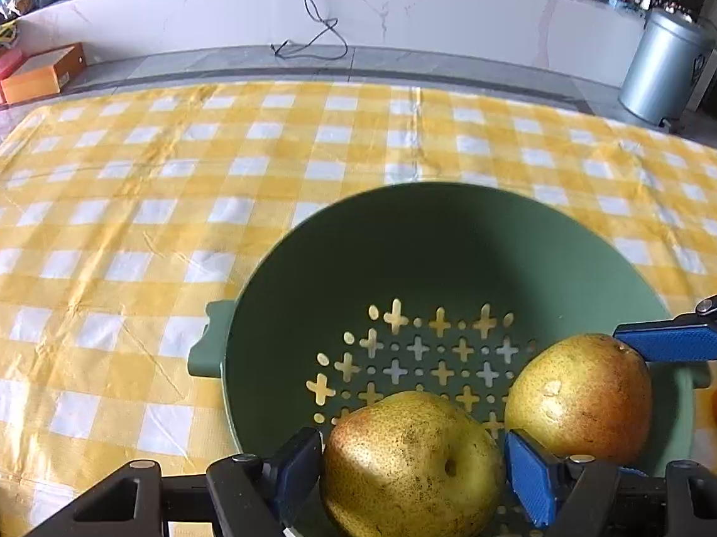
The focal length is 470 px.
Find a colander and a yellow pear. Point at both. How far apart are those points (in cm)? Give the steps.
Colander: at (437, 287), depth ≈ 27.5 cm
Yellow pear: at (413, 480), depth ≈ 12.9 cm
Difference in the image plane ≈ 6.8 cm
Depth difference = 27.5 - 12.9 = 14.6 cm
Distance = √(difference in the image plane² + depth difference²) = √(6.8² + 14.6²) = 16.1 cm
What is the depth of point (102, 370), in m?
0.233
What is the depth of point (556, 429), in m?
0.171
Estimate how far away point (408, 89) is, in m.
0.453
